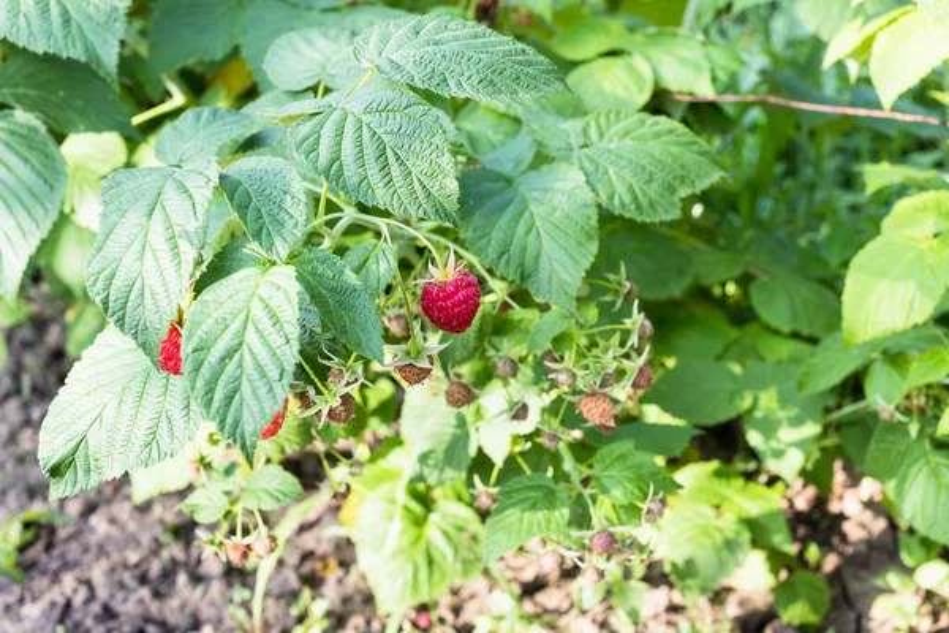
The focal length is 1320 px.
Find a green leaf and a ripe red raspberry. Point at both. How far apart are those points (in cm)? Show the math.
Green leaf: at (457, 59), depth: about 42.0 cm
Ripe red raspberry: at (451, 298), depth: about 41.9 cm
Offset across the image: about 7.6 cm
Depth offset = 42.0 - 41.9 = 0.1 cm
Straight-line distance = sqrt(offset across the image^2 + depth offset^2) = sqrt(7.6^2 + 0.1^2) = 7.6 cm
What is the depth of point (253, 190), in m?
0.399
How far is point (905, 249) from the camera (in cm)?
53.2
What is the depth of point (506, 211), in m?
0.489
